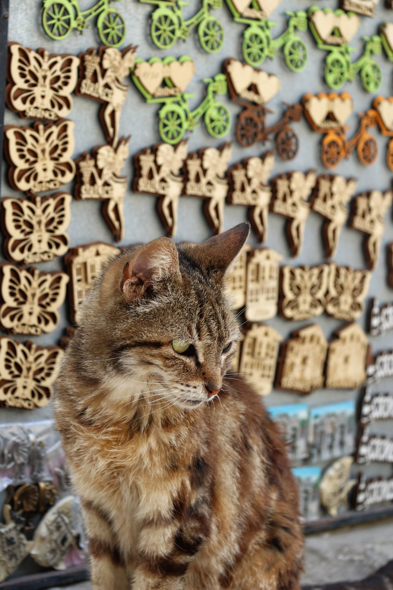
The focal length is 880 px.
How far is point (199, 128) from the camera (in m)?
0.732
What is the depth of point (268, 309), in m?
0.788
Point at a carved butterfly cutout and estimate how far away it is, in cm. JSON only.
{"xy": [41, 82], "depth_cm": 64.0}
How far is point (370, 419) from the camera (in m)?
0.874
